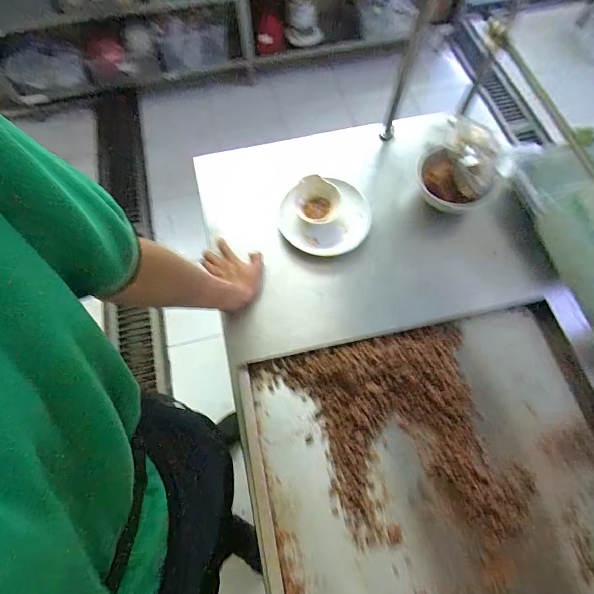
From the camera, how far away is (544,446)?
0.608 metres

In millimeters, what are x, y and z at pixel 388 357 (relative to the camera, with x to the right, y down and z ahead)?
(168, 110, 631)

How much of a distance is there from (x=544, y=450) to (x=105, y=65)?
2245 millimetres

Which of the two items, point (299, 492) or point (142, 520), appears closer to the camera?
point (142, 520)

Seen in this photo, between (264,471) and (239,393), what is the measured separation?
0.138 m

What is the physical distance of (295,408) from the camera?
24.39 inches

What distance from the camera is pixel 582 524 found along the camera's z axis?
55.4 cm

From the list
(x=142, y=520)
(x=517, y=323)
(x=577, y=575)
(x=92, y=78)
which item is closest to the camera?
(x=142, y=520)

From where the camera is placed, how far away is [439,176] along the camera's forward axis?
767mm

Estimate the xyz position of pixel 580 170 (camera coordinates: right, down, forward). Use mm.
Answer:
(741, -329, 903)

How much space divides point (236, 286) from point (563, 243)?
103.6cm

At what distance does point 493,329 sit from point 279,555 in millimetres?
551

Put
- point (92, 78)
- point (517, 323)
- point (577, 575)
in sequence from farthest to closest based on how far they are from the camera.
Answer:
point (92, 78)
point (517, 323)
point (577, 575)

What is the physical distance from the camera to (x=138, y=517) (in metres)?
0.374

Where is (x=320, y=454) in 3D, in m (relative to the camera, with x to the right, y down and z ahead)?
(0.041, 0.270, 0.593)

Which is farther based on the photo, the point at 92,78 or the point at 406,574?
the point at 92,78

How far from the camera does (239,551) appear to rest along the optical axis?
48.16 inches

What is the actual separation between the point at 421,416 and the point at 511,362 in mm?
219

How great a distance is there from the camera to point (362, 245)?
29.11 inches

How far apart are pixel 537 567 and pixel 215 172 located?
106.5cm

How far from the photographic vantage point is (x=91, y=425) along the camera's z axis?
288mm

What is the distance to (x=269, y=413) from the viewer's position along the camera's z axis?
61.8 cm

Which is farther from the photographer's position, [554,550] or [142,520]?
[554,550]
